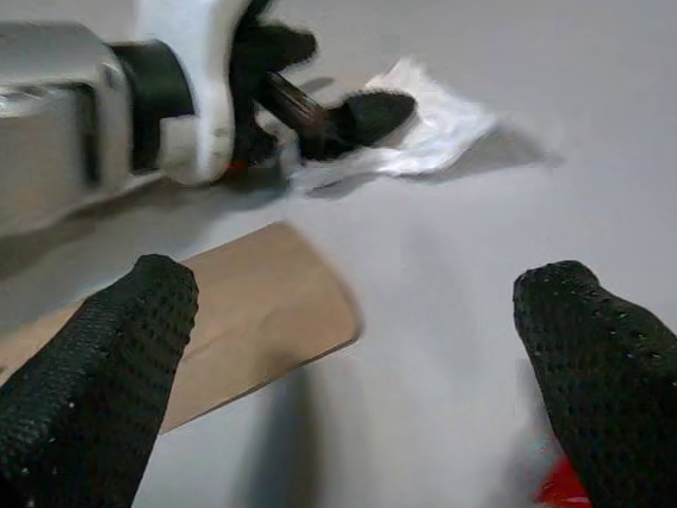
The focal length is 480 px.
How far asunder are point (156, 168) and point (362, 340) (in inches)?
4.03

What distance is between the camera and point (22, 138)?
0.429 feet

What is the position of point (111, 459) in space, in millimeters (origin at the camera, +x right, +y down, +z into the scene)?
(-31, 28, 66)

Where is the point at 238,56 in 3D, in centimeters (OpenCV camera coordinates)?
(-3.7, -7.3, 17.3)

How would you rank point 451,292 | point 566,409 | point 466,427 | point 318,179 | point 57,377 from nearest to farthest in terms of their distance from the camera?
point 57,377 → point 566,409 → point 466,427 → point 451,292 → point 318,179

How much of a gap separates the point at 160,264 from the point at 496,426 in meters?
0.097

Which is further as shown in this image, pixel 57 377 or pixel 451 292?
pixel 451 292

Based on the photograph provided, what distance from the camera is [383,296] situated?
6.51 inches

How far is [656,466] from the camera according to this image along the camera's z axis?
0.210 feet

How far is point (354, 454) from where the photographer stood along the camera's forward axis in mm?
126

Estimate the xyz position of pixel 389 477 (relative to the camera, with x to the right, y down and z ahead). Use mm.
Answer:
(13, 56, 122)

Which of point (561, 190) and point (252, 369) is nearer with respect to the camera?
point (252, 369)

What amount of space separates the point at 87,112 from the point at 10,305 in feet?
0.254

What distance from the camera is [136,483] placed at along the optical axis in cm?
7.3

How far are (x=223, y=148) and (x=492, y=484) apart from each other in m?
0.140

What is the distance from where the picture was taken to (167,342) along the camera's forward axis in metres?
0.085

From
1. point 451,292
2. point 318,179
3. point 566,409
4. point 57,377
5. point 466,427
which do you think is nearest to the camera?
point 57,377

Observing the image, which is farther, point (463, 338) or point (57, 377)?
point (463, 338)

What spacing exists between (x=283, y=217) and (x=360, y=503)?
0.113 metres

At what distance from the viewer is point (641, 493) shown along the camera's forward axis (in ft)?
0.218

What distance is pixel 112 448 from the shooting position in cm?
6.6

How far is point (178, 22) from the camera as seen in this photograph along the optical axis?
0.524 feet

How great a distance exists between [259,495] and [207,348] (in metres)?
0.045
